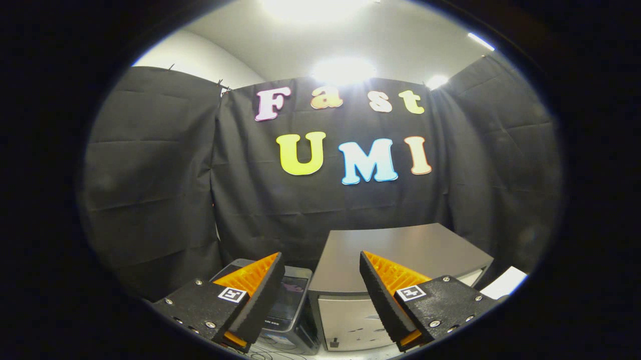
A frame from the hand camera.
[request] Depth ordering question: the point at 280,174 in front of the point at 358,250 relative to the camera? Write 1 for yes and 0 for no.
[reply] 0
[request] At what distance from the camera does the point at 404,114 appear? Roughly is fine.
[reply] 38 inches
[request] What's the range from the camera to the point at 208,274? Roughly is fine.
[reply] 27 inches
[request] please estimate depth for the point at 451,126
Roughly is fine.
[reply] 31 inches
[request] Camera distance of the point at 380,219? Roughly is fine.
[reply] 38 inches
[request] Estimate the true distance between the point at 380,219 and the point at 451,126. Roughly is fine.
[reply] 36 inches
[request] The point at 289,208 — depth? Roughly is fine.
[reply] 41 inches
